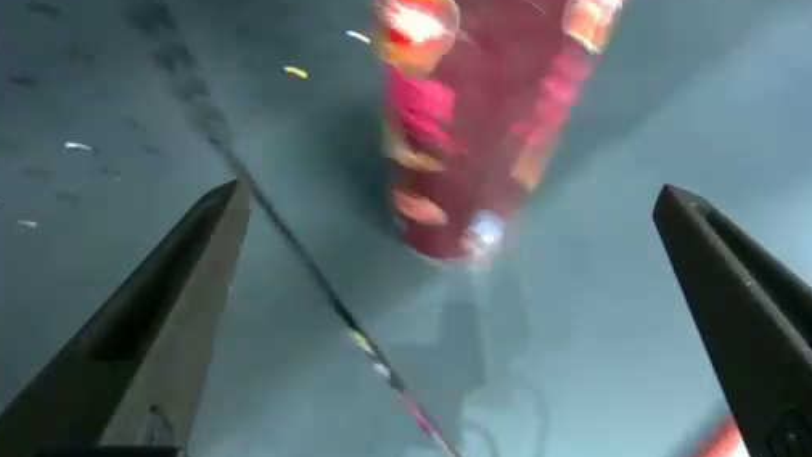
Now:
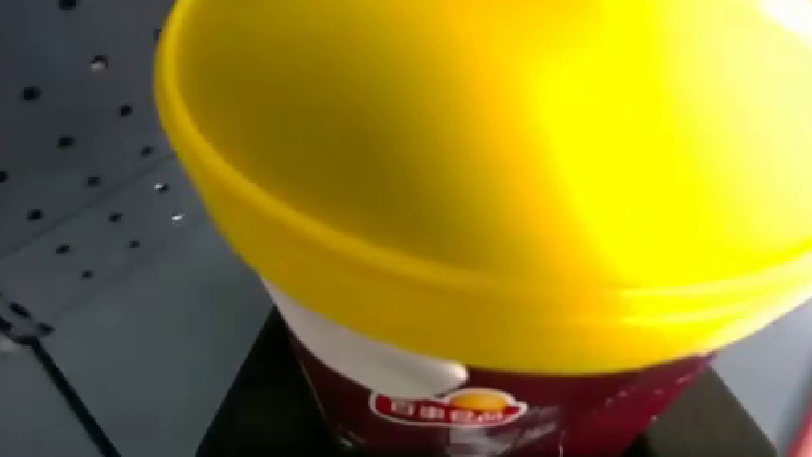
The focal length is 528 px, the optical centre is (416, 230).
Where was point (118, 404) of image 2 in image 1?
[284, 194]
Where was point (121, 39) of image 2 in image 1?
out of view
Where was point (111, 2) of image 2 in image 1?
out of view
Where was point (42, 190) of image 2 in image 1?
[244, 11]
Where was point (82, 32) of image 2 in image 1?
out of view
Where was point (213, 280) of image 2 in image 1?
[356, 112]
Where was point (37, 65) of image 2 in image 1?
out of view
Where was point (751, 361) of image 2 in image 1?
out of view
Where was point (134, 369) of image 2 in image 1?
[296, 171]
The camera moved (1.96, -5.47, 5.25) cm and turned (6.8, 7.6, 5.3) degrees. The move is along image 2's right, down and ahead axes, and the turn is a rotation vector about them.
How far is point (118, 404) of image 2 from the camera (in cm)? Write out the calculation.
In image 1: (284, 194)
Lens distortion: small
Corrected for the turn = (284, 194) rotated by (-6.8, -7.6, -5.3) degrees = (207, 273)
Parallax in y = 273 − 404 = -131 px
Pixels from centre = 273 − 230 = 43 px
Depth = (focal length × move down − pixels from centre × move ahead) ÷ parallax = (528 × (-5.47) − 43 × 5.25) ÷ (-131) = (-2888.16 − 225.75) ÷ (-131) = -3113.91 ÷ (-131) = 23.8 cm
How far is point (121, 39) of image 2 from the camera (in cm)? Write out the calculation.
In image 1: out of view, so can't triangulate
Depth by eye ≈ 19.9 cm
